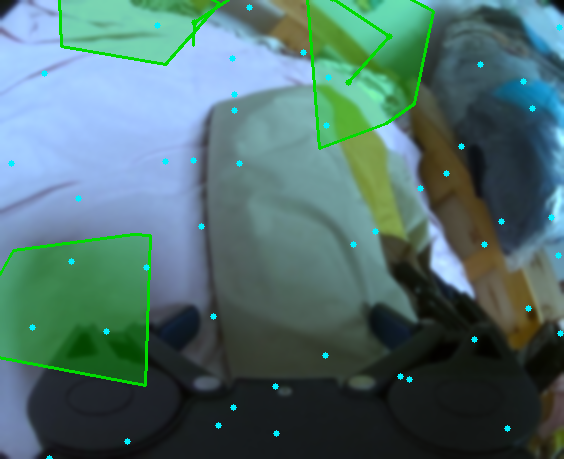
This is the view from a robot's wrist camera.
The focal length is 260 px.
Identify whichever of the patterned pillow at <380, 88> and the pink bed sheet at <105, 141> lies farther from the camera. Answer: the patterned pillow
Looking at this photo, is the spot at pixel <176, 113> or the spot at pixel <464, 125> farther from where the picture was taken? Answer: The spot at pixel <464, 125>.
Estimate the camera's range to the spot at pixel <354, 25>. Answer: I'd estimate 46.2 cm.
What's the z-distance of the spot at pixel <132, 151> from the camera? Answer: It's about 16.5 cm away.
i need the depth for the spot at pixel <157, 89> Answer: Roughly 20.5 cm from the viewpoint.
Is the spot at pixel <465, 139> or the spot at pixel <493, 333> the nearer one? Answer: The spot at pixel <493, 333>, it seems.
